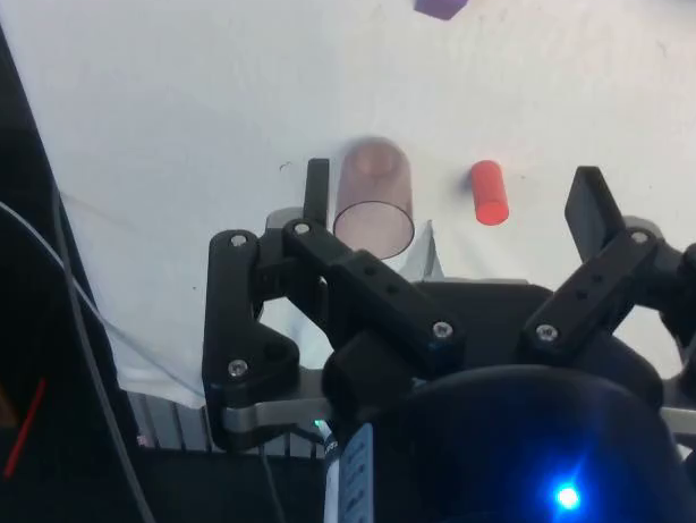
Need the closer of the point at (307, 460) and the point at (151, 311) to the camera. point at (151, 311)
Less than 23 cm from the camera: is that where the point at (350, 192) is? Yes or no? No
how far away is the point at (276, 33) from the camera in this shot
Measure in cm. 55.4
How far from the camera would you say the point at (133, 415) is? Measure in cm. 98.6
